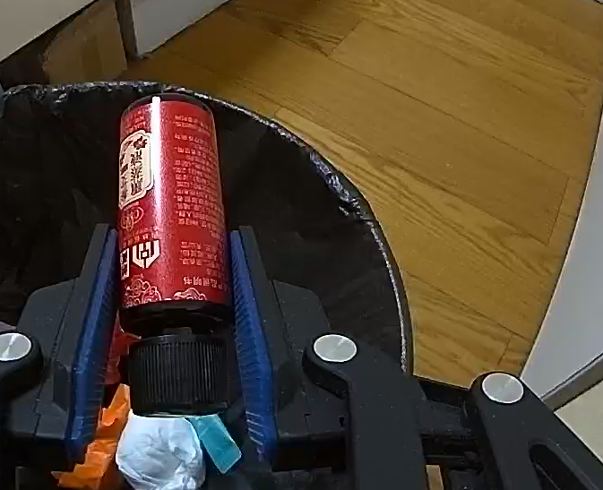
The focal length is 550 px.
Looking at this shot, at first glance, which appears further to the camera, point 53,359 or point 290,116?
point 290,116

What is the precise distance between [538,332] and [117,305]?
86.8cm

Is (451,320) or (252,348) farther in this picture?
(451,320)

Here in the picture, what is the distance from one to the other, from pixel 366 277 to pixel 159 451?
0.469 feet

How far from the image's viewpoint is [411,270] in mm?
901

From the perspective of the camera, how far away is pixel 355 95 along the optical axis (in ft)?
3.627

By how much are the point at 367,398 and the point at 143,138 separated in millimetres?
76

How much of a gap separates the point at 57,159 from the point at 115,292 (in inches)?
8.58

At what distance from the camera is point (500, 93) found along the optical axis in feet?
3.765

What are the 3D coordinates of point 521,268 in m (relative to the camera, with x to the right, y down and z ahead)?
(0.385, 0.058, 0.914)

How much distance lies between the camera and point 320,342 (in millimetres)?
87

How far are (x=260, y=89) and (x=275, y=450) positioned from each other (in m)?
1.079

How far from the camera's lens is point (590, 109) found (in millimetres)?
1148

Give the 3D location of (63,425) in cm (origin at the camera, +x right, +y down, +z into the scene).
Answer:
(-3.0, 2.6, 6.8)

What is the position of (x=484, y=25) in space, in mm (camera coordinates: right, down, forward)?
(489, -522, 1283)

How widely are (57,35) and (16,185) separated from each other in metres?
0.679

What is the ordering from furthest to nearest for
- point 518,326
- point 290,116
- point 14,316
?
point 290,116
point 518,326
point 14,316

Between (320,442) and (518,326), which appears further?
(518,326)

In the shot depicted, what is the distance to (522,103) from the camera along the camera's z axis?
44.86 inches

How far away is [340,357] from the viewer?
0.278ft

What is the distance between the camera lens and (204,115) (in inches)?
5.00

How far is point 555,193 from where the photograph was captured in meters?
1.007

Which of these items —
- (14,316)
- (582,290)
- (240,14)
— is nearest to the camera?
(14,316)
